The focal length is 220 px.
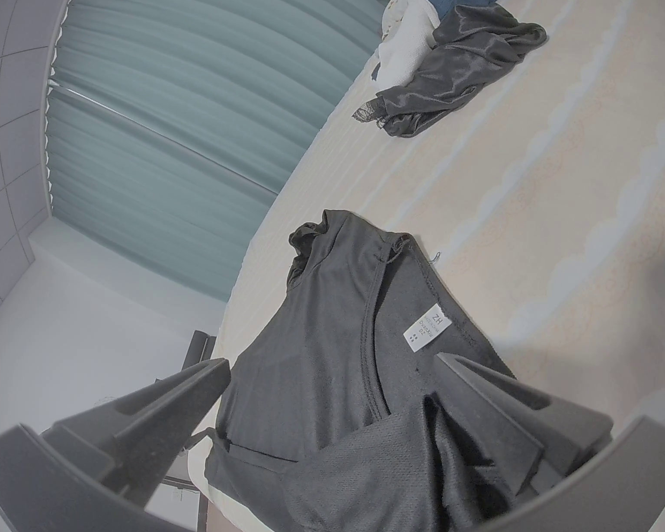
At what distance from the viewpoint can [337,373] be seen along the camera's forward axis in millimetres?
199

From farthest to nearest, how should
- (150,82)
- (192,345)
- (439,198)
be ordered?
(192,345) → (150,82) → (439,198)

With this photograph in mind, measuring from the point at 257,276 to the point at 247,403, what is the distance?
49.3 cm

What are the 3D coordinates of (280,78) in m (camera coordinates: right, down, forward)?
(-0.326, -1.191, 1.133)

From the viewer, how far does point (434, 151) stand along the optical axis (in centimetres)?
21.0

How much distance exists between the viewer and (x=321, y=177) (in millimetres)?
577

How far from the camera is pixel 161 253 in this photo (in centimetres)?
199.0

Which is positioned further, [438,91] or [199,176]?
[199,176]

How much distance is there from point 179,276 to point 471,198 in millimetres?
2775

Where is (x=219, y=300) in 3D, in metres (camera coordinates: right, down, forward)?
(-1.368, 0.433, 2.539)

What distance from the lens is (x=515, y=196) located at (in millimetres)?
120

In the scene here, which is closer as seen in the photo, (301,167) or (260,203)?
(301,167)

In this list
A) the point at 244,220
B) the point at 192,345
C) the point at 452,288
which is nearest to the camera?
the point at 452,288

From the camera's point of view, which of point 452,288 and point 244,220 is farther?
point 244,220

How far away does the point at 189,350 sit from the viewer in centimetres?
202.9

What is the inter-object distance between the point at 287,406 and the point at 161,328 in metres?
2.541

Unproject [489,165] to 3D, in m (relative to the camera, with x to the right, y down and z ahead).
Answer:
(0.125, -0.076, 0.145)

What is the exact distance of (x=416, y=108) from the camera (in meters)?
0.224

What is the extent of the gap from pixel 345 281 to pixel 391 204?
0.330 feet

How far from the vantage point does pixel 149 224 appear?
1756 millimetres

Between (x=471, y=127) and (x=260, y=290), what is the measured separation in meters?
0.602

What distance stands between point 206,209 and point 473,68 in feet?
6.720

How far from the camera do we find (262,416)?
0.281 m
